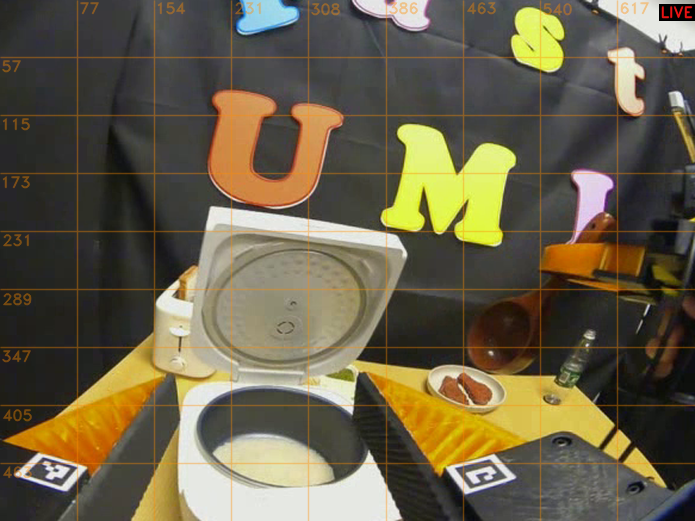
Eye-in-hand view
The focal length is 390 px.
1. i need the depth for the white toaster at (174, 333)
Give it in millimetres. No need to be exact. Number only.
561
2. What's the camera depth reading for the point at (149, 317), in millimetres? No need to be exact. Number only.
892
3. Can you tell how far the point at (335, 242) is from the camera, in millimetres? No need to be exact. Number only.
400
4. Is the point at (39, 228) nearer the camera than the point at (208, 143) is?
yes
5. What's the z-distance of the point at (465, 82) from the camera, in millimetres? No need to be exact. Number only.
854
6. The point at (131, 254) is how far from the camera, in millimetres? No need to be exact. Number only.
835
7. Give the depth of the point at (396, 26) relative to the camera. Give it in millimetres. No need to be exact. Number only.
789
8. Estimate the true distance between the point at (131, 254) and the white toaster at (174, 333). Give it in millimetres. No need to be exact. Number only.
403
